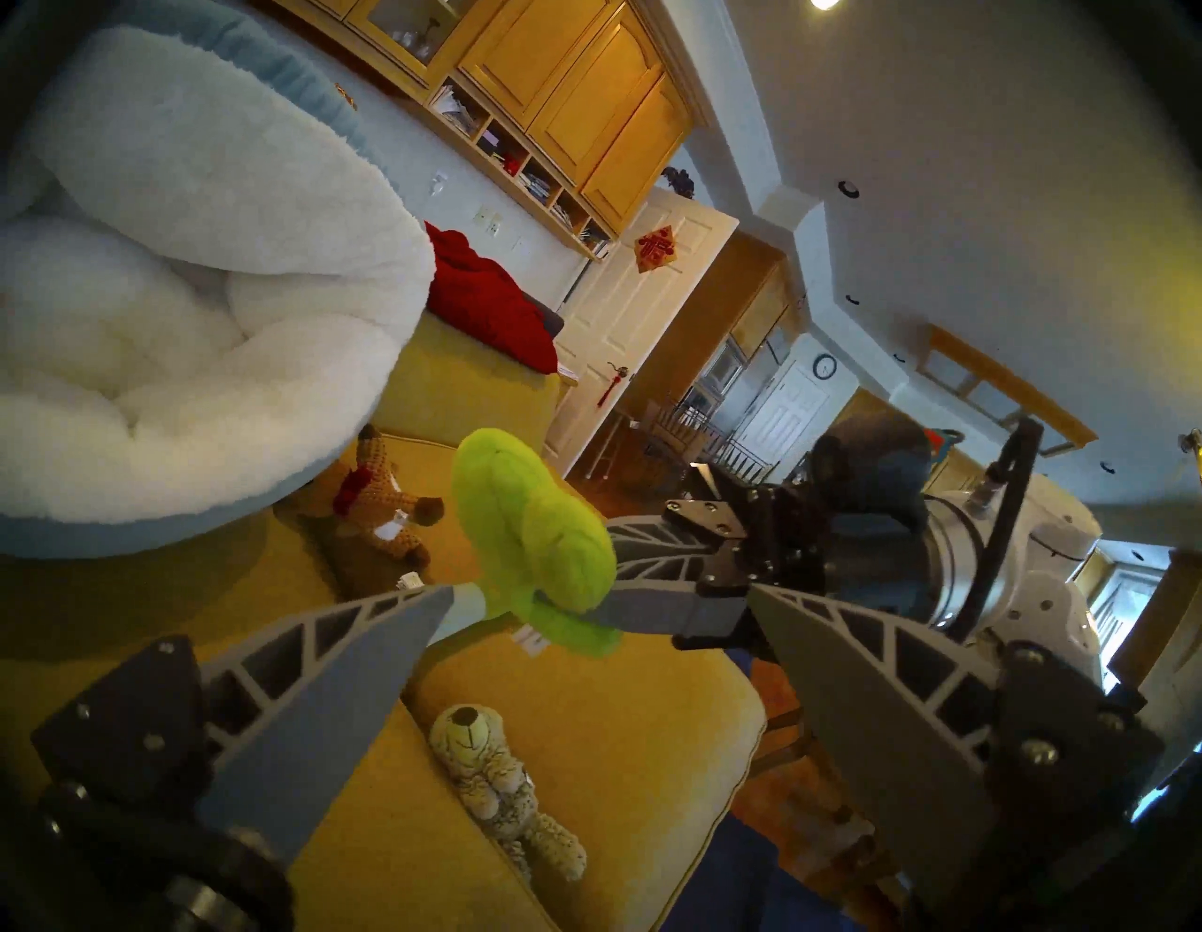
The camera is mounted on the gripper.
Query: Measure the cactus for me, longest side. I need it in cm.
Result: 8.5
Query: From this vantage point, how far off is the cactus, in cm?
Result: 14.1
